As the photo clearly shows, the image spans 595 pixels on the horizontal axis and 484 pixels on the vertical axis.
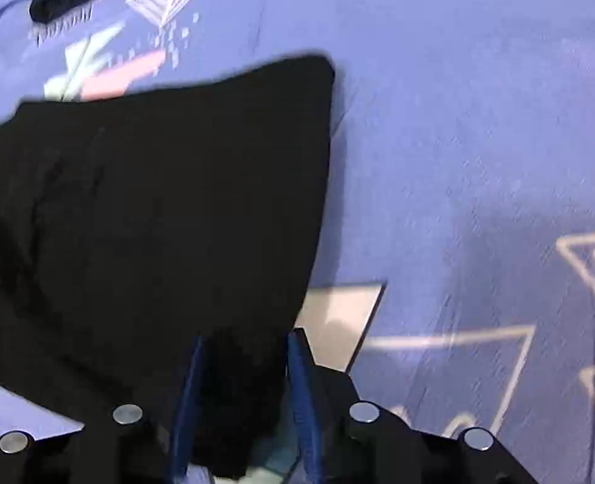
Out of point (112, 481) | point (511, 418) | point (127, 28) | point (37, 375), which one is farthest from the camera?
point (127, 28)

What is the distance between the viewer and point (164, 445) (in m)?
0.068

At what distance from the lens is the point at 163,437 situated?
0.070 m

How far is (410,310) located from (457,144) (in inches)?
3.17

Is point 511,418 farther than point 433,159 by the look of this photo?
No

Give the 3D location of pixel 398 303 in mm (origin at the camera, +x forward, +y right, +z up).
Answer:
(141, 39, -23)

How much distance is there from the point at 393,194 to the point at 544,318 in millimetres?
82

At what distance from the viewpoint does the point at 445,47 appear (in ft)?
0.621

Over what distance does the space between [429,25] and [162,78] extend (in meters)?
0.188

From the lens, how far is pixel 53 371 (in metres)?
0.145

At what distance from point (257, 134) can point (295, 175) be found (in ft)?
0.108

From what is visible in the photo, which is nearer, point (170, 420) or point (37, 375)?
point (170, 420)

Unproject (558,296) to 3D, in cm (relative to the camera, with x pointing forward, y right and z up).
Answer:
(12.2, 10.2, -2.0)

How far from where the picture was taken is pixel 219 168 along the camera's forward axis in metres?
0.177

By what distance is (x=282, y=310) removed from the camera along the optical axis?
0.140m

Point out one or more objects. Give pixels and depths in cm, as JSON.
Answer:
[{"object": "pants", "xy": [127, 211], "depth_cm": 18.2}]

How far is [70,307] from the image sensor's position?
0.166m

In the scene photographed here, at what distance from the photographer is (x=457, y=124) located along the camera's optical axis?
0.548 feet
